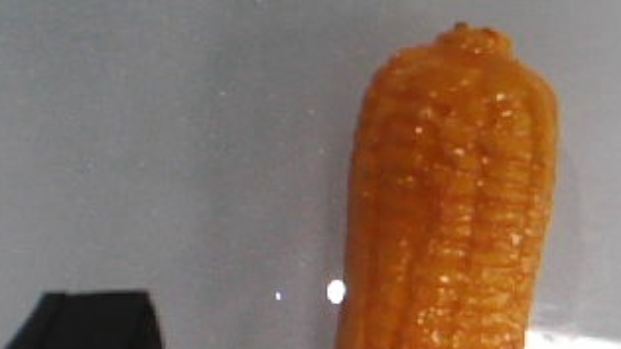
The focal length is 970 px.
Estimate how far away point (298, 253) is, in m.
0.23
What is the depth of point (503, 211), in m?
0.19
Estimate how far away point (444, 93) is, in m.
0.19
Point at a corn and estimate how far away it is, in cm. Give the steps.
Position in the image: (452, 170)
Edges: (343, 306), (526, 323)
Size in pixels = sqrt((526 - 343)^2 + (323 - 306)^2) = 184 px
Physical size ≈ 3.6 cm
Depth = focal length * physical size / size in pixels = 970 * 3.6 / 184 = 19.0 cm
